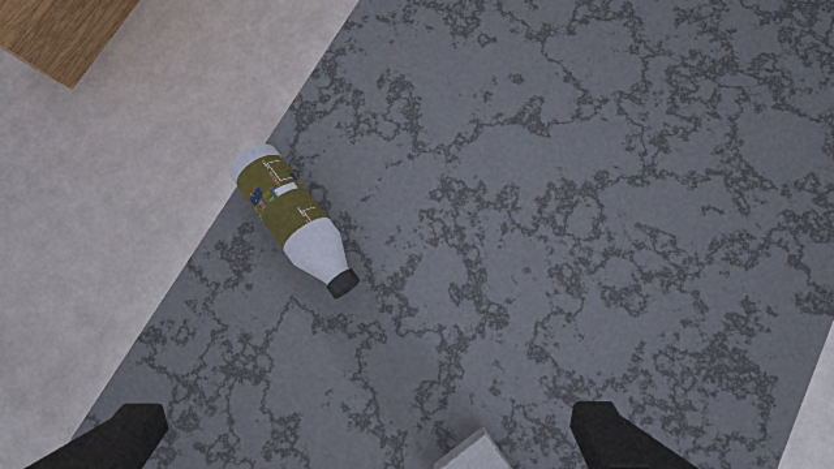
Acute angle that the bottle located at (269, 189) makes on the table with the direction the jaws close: 52 deg
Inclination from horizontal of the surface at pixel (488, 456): 0 deg
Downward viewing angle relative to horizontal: 77 deg
